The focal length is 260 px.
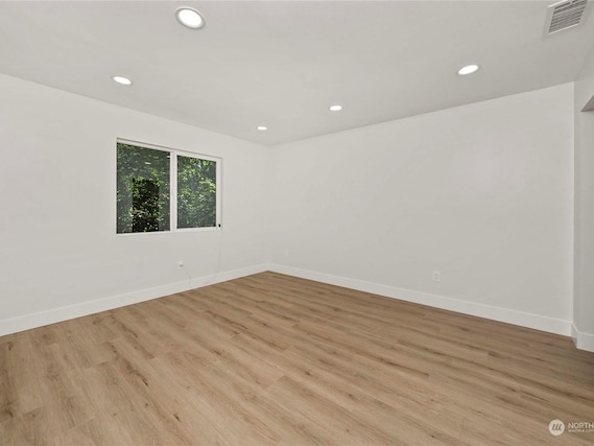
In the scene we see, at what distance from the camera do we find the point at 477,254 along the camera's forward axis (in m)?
3.14

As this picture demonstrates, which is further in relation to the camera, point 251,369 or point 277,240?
point 277,240

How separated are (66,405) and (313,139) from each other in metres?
4.38

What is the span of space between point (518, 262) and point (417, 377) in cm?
194

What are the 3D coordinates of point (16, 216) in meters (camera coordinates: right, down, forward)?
(-2.80, -0.06, 2.54)

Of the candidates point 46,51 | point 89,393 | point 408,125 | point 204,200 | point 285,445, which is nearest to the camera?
point 285,445

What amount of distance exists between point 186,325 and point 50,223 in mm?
1828

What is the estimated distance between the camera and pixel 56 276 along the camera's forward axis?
110 inches

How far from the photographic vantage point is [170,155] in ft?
12.6

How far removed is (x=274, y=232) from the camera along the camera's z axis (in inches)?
208

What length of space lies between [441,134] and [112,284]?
4579mm

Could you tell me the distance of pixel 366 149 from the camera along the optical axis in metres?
4.01

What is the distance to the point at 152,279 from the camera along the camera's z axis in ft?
11.8

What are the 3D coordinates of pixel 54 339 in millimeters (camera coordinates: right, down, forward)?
(-2274, 1095, 2394)

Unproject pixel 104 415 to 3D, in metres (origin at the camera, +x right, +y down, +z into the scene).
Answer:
(-1.16, 1.15, 1.54)

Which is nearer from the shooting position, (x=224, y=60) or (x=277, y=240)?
(x=224, y=60)

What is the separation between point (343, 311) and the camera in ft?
10.5

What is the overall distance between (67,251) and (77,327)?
847mm

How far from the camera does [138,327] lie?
269 centimetres

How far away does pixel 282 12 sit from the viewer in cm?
168

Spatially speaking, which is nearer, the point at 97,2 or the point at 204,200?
the point at 97,2

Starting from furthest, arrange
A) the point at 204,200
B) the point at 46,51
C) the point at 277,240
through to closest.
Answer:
1. the point at 277,240
2. the point at 204,200
3. the point at 46,51

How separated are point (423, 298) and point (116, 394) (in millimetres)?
3403
